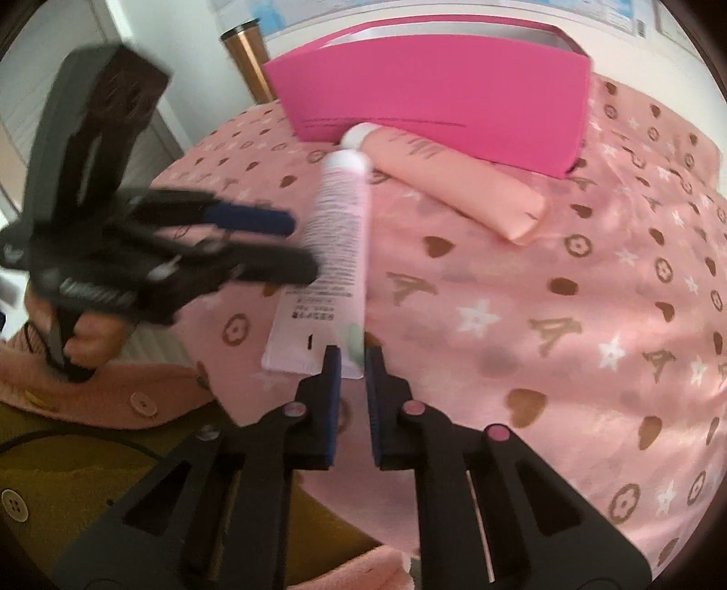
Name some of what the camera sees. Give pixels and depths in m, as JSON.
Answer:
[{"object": "metal cylinder", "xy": [247, 58], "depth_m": 0.382}, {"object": "tube", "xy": [338, 242], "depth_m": 0.152}]

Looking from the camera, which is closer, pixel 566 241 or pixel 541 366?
pixel 541 366

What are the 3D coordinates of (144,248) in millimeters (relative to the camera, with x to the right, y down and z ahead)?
(-86, -15, 92)

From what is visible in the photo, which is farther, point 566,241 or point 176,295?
point 566,241

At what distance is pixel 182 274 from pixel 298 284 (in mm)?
57

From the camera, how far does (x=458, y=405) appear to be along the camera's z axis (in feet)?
0.343

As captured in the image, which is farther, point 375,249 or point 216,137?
point 216,137

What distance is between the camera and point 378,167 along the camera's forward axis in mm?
204

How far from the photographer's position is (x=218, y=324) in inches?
6.64

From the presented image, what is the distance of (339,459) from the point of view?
10.6 centimetres

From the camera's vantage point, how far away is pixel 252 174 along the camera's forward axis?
0.279 metres

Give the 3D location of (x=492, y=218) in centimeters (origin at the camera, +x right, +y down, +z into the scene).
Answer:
(8.3, -4.0, 14.8)

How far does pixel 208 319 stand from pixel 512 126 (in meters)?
0.259

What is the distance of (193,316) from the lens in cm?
17.9

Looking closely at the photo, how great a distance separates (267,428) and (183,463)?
2.8 cm

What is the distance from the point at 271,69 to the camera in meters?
0.213

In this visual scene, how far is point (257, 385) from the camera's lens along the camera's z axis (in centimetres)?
13.8

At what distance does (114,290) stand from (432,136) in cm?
23.9
